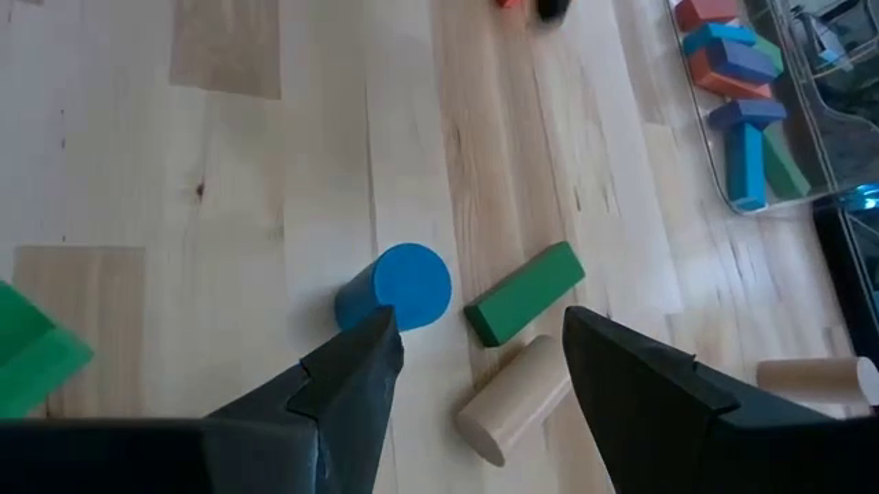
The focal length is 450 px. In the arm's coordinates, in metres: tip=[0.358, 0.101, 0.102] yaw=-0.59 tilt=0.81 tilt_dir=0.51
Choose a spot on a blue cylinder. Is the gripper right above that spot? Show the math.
Blue cylinder: pixel (398, 291)
Where the gripper would land: (369, 362)
Error right in the image ≈ -0.009 m, ignoring height (the point only appears right of the landing spot because of the viewpoint)
Error up in the image ≈ 0.018 m
Image right, in the arm's axes = (cos(yaw), sin(yaw)) = (cos(-0.59), sin(-0.59)) = (0.831, -0.556)
Image up, in the arm's axes = (-sin(yaw), cos(yaw)) = (0.556, 0.831)
Move = error right * image right + error up * image up = -0.009 * (0.831, -0.556) + 0.018 * (0.556, 0.831) = (0.003, 0.020) m
Goal = tip + move = (0.358, 0.101) + (0.003, 0.020) = (0.361, 0.121) m
Distance to move = sqrt(0.003^2 + 0.020^2) = 0.02022 m
Lined up (within 0.02 m)? 0.02022 >= 0.02, so no
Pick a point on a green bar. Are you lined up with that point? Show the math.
Green bar: pixel (523, 291)
Where the gripper would land: (369, 362)
Error right in the image ≈ 0.075 m
Error up in the image ≈ 0.038 m
Image right, in the arm's axes = (cos(yaw), sin(yaw)) = (cos(-0.59), sin(-0.59)) = (0.831, -0.556)
Image up, in the arm's axes = (-sin(yaw), cos(yaw)) = (0.556, 0.831)
Move = error right * image right + error up * image up = 0.075 * (0.831, -0.556) + 0.038 * (0.556, 0.831) = (0.083, -0.010) m
Goal = tip + move = (0.358, 0.101) + (0.083, -0.010) = (0.441, 0.091) m
Distance to move = sqrt(0.083^2 + (-0.010)^2) = 0.084 m
Lined up (within 0.02 m)? 0.084 >= 0.02, so no
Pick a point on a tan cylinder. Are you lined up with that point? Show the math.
Tan cylinder: pixel (512, 398)
Where the gripper would land: (369, 362)
Error right in the image ≈ 0.060 m
Error up in the image ≈ -0.015 m
Image right, in the arm's axes = (cos(yaw), sin(yaw)) = (cos(-0.59), sin(-0.59)) = (0.831, -0.556)
Image up, in the arm's axes = (-sin(yaw), cos(yaw)) = (0.556, 0.831)
Move = error right * image right + error up * image up = 0.060 * (0.831, -0.556) + (-0.015) * (0.556, 0.831) = (0.042, -0.046) m
Goal = tip + move = (0.358, 0.101) + (0.042, -0.046) = (0.400, 0.055) m
Distance to move = sqrt(0.042^2 + (-0.046)^2) = 0.062 m
Lined up (within 0.02 m)? 0.062 >= 0.02, so no
